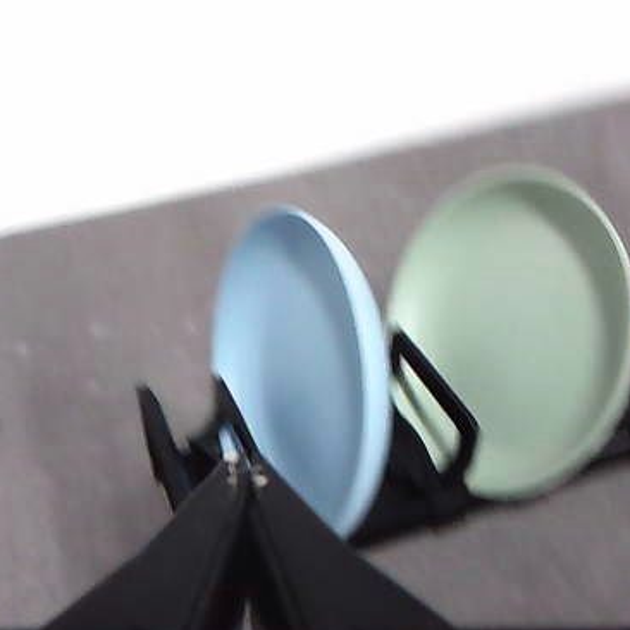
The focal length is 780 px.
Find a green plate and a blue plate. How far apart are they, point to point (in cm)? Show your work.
Green plate: pixel (513, 291), depth ≈ 52.4 cm
Blue plate: pixel (298, 339), depth ≈ 48.2 cm
Gap across the image ≈ 15.0 cm
Depth gap = 52.4 - 48.2 = 4.2 cm
Total distance = sqrt(gap across the image^2 + depth gap^2) = sqrt(15.0^2 + 4.2^2) = 15.6 cm
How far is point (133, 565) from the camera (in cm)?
9.2
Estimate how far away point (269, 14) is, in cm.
76.1
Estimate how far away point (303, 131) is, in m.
0.846
